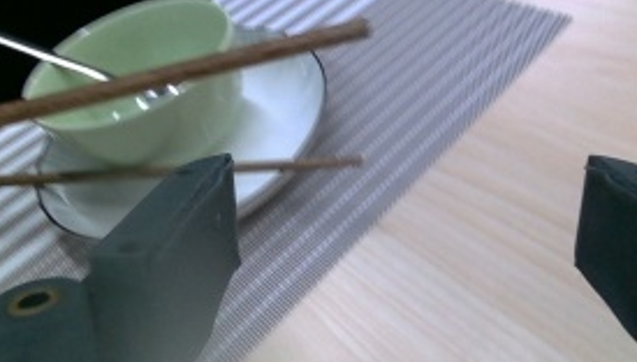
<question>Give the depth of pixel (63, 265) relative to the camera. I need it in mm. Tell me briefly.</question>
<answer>In camera coordinates, pixel (63, 265) has a depth of 299 mm.</answer>
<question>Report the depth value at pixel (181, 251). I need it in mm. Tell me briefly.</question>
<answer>The range from the camera to pixel (181, 251) is 69 mm.</answer>
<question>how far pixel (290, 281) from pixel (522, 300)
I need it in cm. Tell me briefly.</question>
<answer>Pixel (290, 281) and pixel (522, 300) sit about 10.9 cm from each other.</answer>
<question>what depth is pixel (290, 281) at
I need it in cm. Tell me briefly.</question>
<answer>Relative to the camera, pixel (290, 281) sits at a depth of 25.3 cm.</answer>
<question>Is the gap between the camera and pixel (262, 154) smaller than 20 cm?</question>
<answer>no</answer>
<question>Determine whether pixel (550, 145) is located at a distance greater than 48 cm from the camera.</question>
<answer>no</answer>
